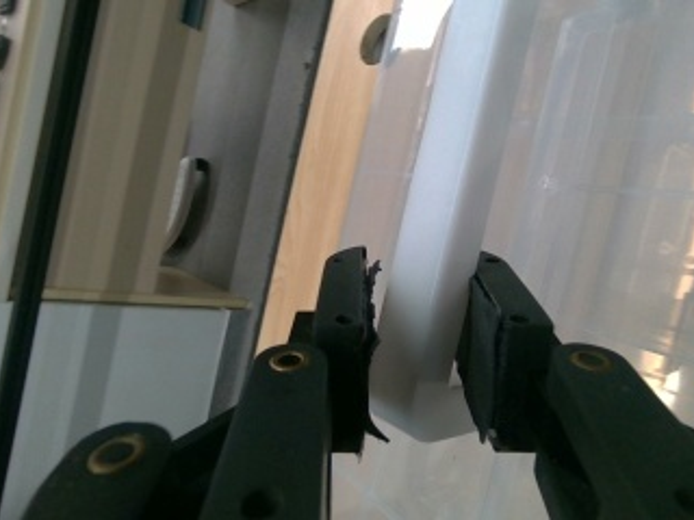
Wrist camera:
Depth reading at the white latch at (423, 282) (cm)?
9.5 cm

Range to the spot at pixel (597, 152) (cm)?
29.2 cm

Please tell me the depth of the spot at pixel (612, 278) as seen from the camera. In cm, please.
27.8 cm

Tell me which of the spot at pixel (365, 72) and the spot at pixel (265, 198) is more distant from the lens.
the spot at pixel (265, 198)

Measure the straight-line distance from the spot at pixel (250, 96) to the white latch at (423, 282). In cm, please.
183.1 cm

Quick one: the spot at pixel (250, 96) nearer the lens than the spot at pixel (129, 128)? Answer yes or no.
no

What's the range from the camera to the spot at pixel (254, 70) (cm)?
178.1 cm

